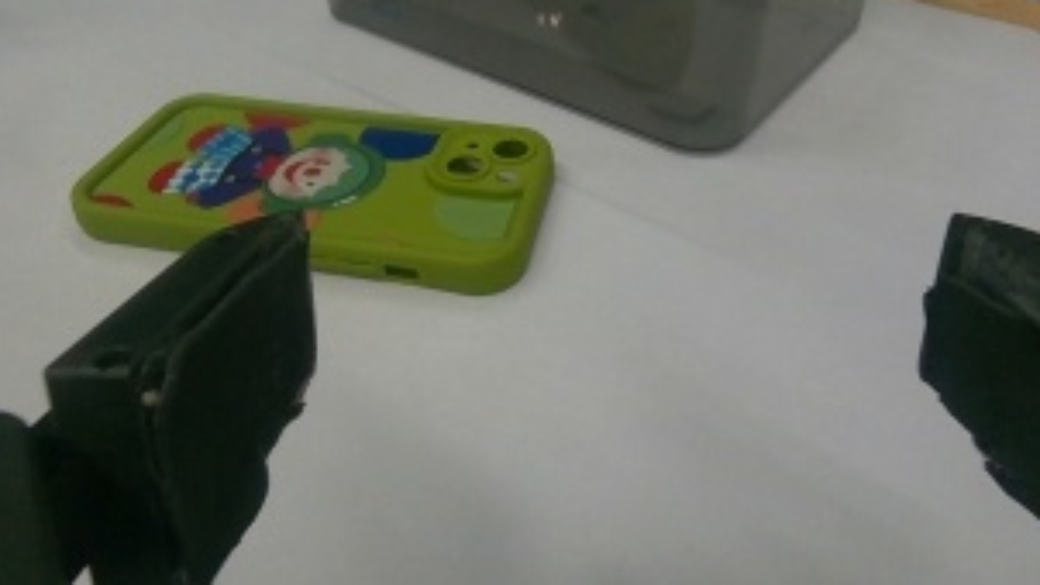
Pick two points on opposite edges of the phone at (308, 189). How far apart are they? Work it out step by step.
Actual size: about 15.6 cm
Edges: (93, 165), (542, 215)
Apparent size = sqrt((542 - 93)^2 + (215 - 165)^2) = 452 px
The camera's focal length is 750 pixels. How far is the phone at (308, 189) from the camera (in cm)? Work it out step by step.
Depth = focal length * actual size / apparent size = 750 * 15.6 / 452 = 25.9 cm
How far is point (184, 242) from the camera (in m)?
0.238
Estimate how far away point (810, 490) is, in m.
0.175
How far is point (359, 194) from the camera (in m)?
0.245
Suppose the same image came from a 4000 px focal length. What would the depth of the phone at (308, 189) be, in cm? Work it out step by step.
Depth = focal length * actual size / apparent size = 4000 * 15.6 / 452 = 138.1 cm
